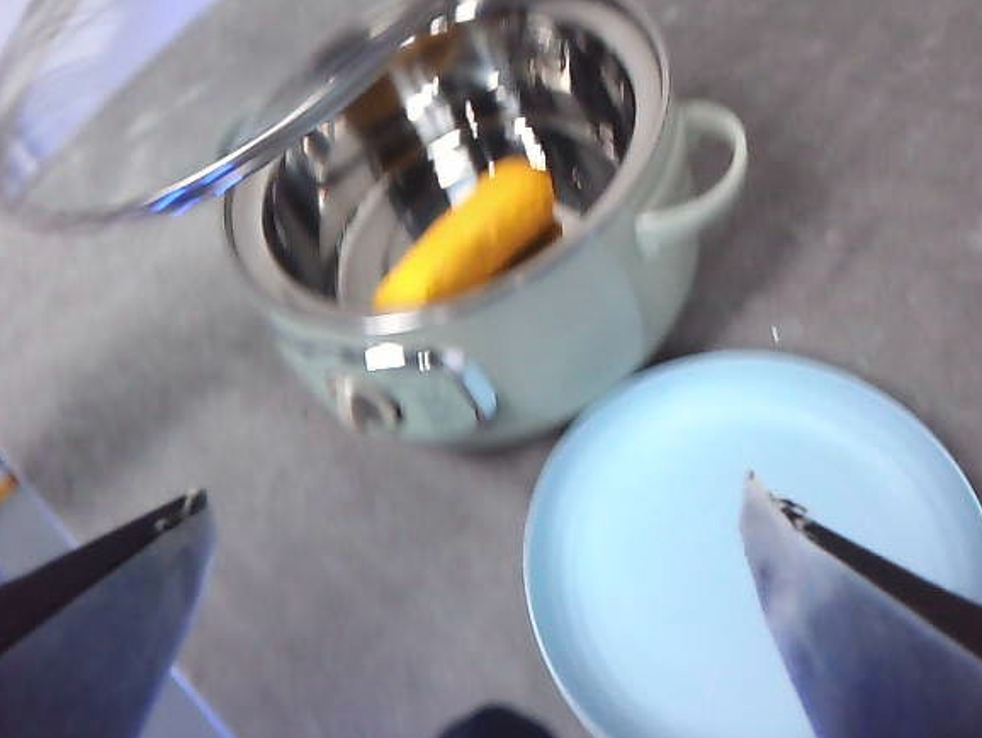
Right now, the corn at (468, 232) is 299 mm from the gripper tips.
